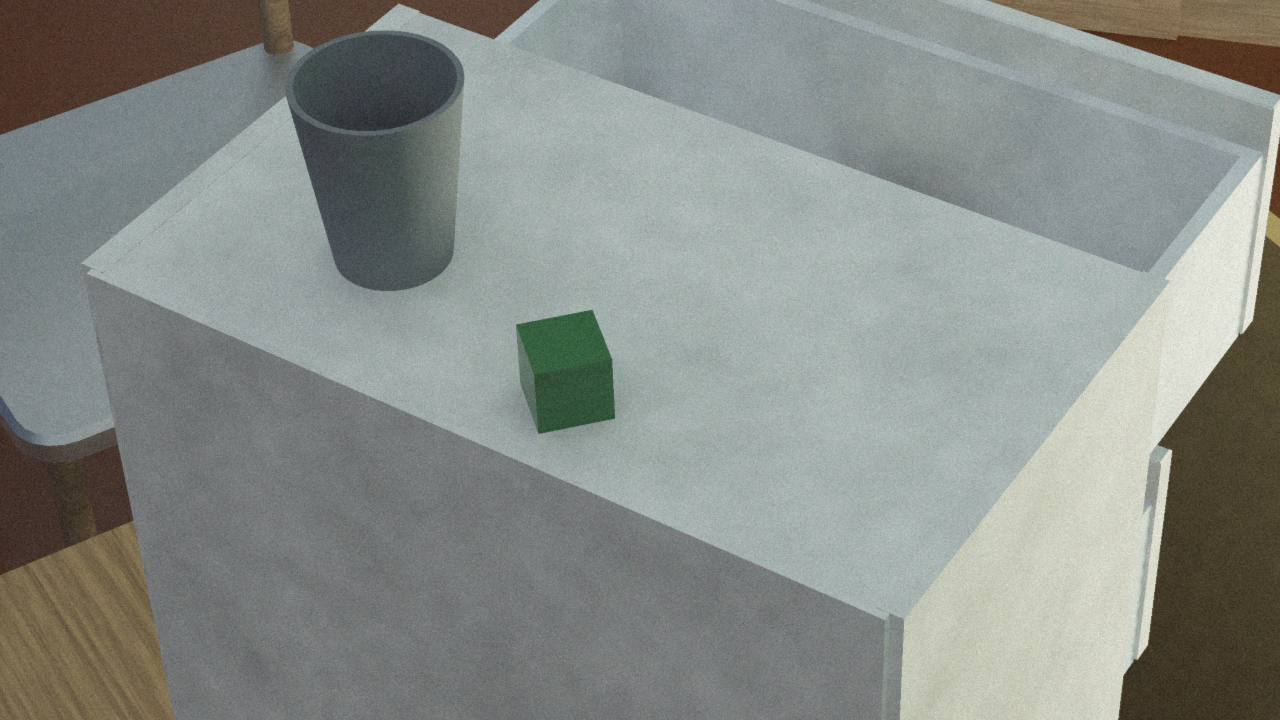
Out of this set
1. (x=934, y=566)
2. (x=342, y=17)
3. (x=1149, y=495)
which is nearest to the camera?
(x=934, y=566)

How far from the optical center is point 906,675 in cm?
107.9

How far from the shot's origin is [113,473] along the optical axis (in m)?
2.930

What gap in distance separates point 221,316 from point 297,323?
1.29 inches

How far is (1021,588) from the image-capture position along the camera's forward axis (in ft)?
3.824

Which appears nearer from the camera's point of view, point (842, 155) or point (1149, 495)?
point (1149, 495)

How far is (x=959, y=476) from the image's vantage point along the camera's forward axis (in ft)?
3.644

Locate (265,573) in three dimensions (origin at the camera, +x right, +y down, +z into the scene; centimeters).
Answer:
(-16.7, 9.5, 128.1)

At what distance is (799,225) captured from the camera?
4.037 ft

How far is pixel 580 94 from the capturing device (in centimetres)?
130.7

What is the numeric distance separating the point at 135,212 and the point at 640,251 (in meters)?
1.362

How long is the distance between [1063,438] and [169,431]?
0.392 m

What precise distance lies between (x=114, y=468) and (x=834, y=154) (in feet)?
5.293

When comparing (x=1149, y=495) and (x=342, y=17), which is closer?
(x=1149, y=495)

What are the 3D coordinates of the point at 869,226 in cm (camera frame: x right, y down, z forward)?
(9.8, -5.7, 122.8)

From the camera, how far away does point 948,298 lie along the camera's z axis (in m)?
1.191

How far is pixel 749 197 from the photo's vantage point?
1.246 metres

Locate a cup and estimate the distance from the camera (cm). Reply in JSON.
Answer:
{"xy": [382, 172], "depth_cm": 115.4}
